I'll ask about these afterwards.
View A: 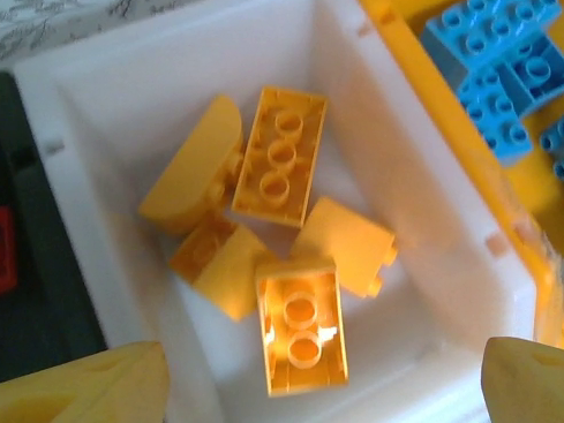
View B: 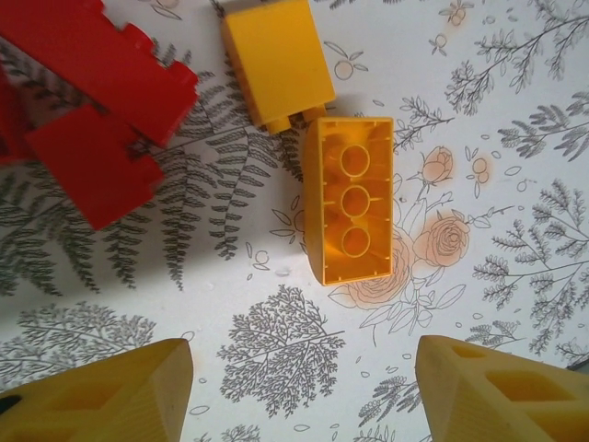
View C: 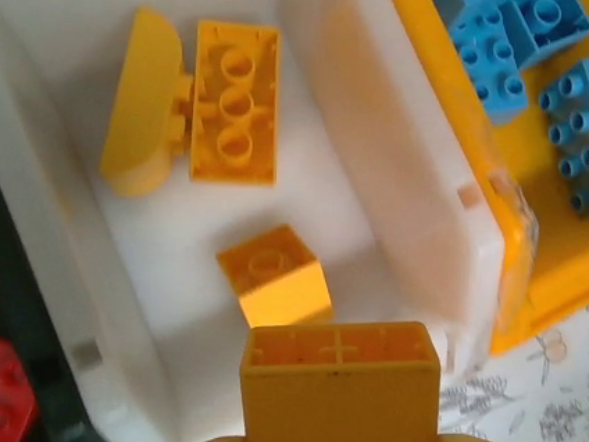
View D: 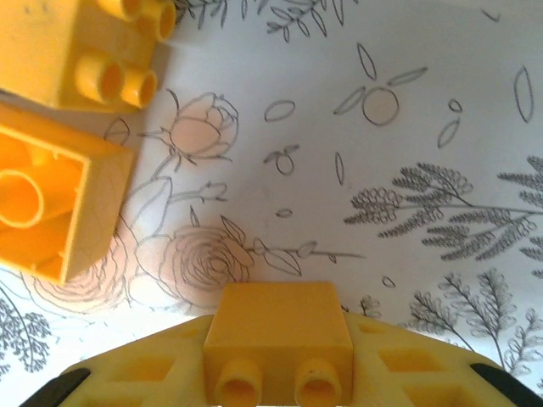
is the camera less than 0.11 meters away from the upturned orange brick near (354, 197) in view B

No.

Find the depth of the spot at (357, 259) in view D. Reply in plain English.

Measured from the camera, the spot at (357, 259) in view D is 0.094 meters away.

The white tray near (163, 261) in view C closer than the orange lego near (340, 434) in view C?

No.

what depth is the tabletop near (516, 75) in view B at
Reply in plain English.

Relative to the camera, the tabletop near (516, 75) in view B sits at a depth of 0.182 meters.

